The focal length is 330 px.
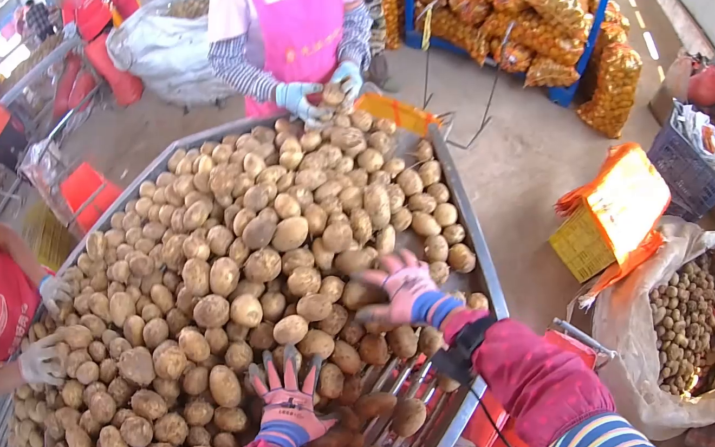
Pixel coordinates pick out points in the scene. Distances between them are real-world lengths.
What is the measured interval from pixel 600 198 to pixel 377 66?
4.980 ft

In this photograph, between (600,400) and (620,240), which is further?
(620,240)

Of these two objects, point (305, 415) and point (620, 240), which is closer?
point (305, 415)

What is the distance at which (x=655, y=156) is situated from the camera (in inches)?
49.00

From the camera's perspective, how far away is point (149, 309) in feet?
1.90

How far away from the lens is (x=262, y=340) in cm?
53.2

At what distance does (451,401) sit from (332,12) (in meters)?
0.92

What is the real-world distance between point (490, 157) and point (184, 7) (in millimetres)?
2353

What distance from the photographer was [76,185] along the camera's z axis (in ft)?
3.28

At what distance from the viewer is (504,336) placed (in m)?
0.38

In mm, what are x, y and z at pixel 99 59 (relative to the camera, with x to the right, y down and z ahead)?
(-2029, -1240, 1772)

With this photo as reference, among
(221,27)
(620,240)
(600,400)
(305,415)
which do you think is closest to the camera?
(600,400)

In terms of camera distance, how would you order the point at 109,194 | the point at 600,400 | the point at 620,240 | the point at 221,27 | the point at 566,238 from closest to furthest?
1. the point at 600,400
2. the point at 221,27
3. the point at 620,240
4. the point at 109,194
5. the point at 566,238

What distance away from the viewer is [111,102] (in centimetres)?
245.8

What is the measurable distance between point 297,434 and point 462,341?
27.2cm

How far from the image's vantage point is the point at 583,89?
182.0cm

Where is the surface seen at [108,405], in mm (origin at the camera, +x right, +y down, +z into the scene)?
(-422, 323, 385)

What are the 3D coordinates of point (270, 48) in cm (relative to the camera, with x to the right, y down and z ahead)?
(-21.5, -43.0, 72.2)

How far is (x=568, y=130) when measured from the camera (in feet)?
5.84

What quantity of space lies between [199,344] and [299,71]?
693mm

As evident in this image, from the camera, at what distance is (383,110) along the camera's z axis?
1076 mm

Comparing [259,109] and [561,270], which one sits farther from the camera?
[561,270]

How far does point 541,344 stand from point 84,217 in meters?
1.46
